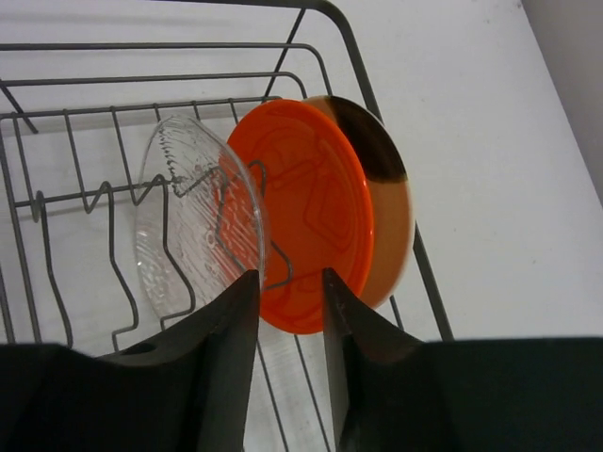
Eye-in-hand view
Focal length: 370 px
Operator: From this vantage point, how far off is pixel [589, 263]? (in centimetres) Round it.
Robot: From the viewpoint of this photo, pixel [589, 263] is 48 centimetres away.
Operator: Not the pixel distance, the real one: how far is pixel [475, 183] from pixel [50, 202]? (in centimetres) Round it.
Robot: The segment joining pixel [475, 183] and pixel [50, 202] has a length of 42 centimetres.
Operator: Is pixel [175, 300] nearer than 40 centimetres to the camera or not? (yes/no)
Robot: yes
